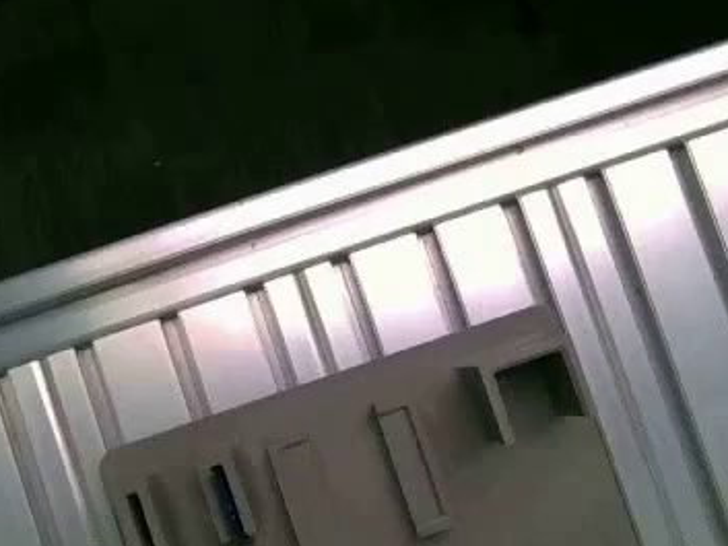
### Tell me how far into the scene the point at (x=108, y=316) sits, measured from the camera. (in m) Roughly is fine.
0.35 metres.

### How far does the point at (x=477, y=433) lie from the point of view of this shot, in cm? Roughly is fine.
35 centimetres.

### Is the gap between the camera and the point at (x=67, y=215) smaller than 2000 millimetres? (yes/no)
Yes.

